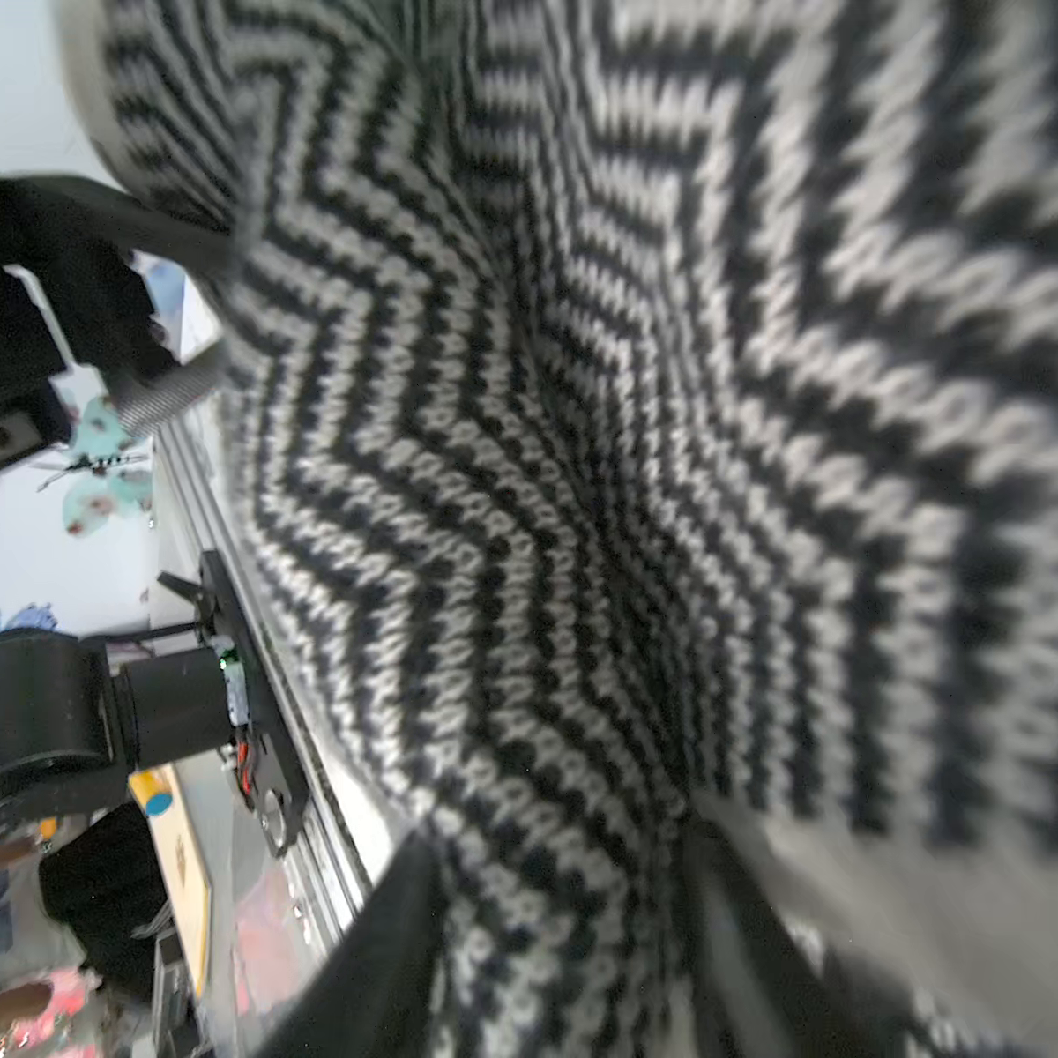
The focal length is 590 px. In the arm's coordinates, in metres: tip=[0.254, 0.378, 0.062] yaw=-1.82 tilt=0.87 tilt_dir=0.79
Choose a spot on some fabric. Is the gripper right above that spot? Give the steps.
Fabric: at (961, 226)
Where the gripper would land: (548, 863)
Error right in the picture ≈ 0.052 m
Error up in the picture ≈ 0.078 m
Picture right, in the arm's axes = (cos(yaw), sin(yaw)) = (cos(-1.82), sin(-1.82)) = (-0.247, -0.969)
Picture up, in the arm's axes = (-sin(yaw), cos(yaw)) = (0.969, -0.247)
Move = error right × picture right + error up × picture up = 0.052 × (-0.247, -0.969) + 0.078 × (0.969, -0.247) = (0.063, -0.070) m
Goal = tip + move = (0.254, 0.378) + (0.063, -0.070) = (0.317, 0.308) m
Distance to move = √(0.063² + (-0.070)²) = 0.094 m
Lined up (within 0.02 m)? 0.094 ≥ 0.02, so no
